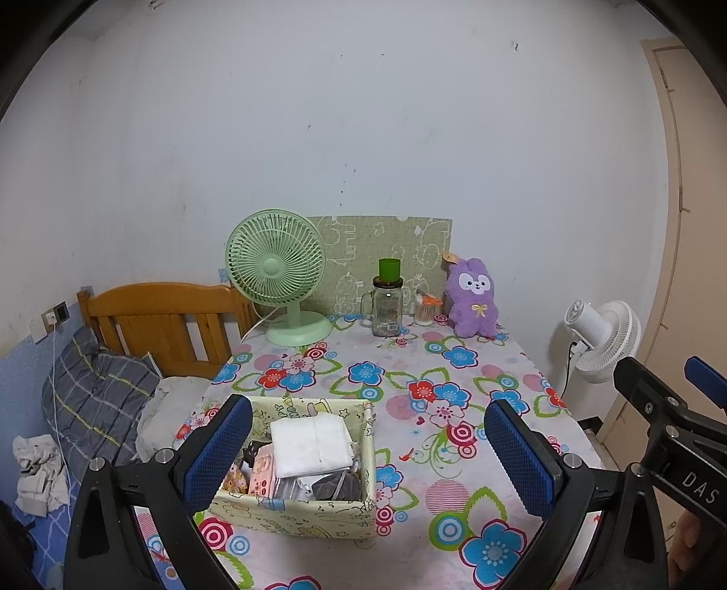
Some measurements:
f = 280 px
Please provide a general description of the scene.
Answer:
The photo shows a room with pale walls and a table covered by a colourful floral cloth. On the table are a green fan, a glass jar mug, a plush toy and an open patterned box filled with assorted items. A wooden headboard and bedding are visible on the left, while a white fan and a door are on the right.
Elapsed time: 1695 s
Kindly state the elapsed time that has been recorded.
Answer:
The recorded elapsed time is 1695 s.
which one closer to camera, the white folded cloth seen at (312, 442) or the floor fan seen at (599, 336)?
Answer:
The white folded cloth
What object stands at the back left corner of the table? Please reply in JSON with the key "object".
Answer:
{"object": "green fan"}
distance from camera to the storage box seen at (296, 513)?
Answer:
About 8.4 inches
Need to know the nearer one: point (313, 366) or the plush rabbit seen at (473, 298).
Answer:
Point (313, 366)
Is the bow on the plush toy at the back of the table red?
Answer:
No, the bow on the plush toy is yellow.
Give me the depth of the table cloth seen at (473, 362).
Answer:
About 23.1 inches
